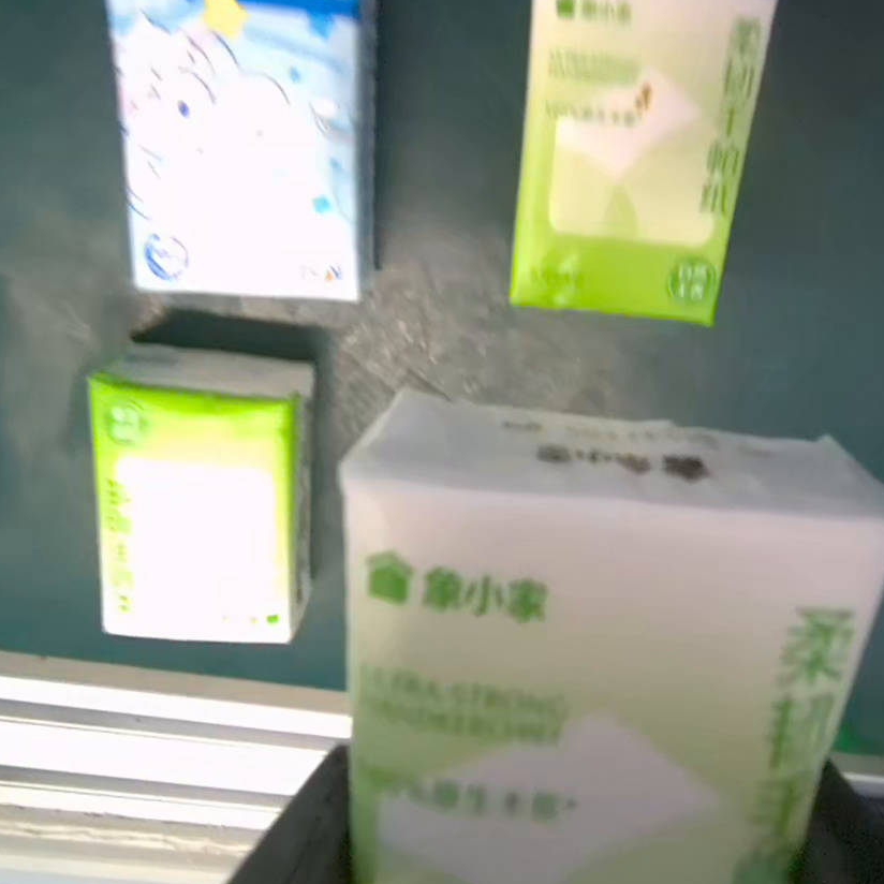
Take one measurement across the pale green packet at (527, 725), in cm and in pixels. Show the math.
Actual size ≈ 4.6 cm
Edges: (352, 725), (839, 725)
Apparent size = 839 − 352 = 487 px
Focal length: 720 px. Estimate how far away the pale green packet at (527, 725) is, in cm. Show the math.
Distance from the camera = focal length × actual size ÷ apparent size = 720 × 4.6 ÷ 487 = 6.8 cm
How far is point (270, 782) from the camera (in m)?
0.263
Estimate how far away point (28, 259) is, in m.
0.195
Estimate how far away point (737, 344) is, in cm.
21.7
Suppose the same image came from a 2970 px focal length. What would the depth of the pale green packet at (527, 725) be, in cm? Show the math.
Distance from the camera = focal length × actual size ÷ apparent size = 2970 × 4.6 ÷ 487 = 28.1 cm
